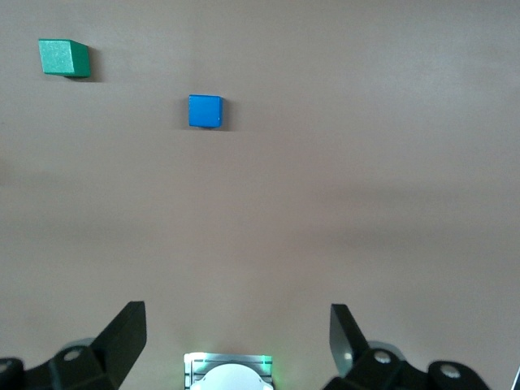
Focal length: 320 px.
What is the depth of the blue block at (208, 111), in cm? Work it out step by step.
True span ≈ 5.1 cm
Endpoints: (189, 110), (222, 112)
Apparent span = √((222 - 189)² + (112 - 110)²) = 33 px
Distance from the camera = focal length · true span / apparent span = 320 · 5.1 / 33 = 49.5 cm
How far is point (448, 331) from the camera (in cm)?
68.8
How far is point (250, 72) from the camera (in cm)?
54.1
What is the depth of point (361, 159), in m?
0.58
